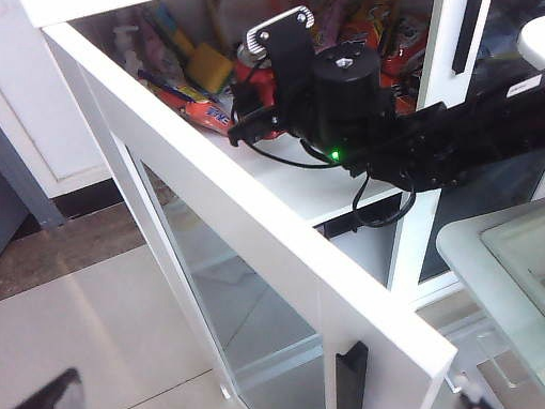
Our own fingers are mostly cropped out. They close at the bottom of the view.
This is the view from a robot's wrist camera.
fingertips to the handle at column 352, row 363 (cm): 14.0
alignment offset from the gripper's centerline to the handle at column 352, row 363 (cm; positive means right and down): (2.6, 9.8)
